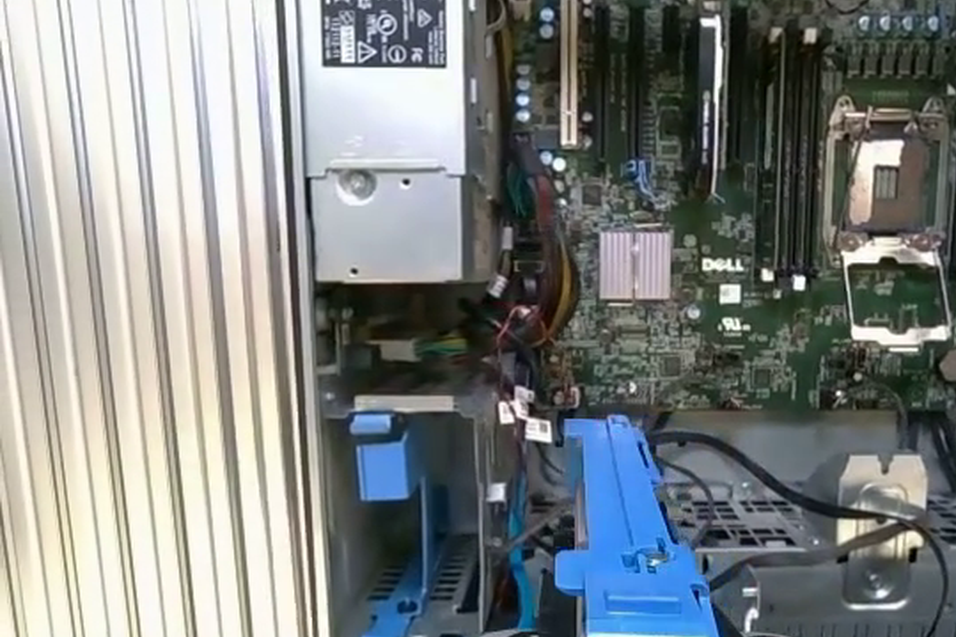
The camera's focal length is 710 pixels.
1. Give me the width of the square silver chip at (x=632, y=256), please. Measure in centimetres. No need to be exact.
4
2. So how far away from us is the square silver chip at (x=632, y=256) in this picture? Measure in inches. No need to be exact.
17
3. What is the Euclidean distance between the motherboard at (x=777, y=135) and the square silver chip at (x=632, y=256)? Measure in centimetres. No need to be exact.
12
